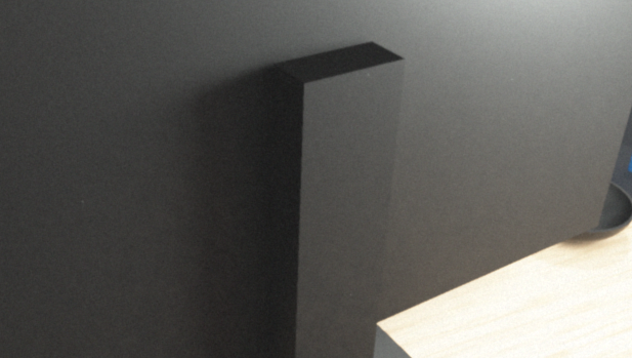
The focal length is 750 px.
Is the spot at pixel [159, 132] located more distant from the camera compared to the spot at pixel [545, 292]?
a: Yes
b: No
b
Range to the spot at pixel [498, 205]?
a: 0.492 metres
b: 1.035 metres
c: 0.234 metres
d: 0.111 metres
a
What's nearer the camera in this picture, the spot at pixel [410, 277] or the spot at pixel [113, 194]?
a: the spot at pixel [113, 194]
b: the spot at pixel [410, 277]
a
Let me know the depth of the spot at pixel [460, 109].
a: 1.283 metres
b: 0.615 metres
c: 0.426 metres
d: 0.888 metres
c
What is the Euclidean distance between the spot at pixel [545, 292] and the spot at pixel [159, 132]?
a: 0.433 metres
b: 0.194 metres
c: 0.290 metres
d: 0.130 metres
a
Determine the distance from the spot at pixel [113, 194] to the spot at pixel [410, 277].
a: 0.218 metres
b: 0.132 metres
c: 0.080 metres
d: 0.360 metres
a
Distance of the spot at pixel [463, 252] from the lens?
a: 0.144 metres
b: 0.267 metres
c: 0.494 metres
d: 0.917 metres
c
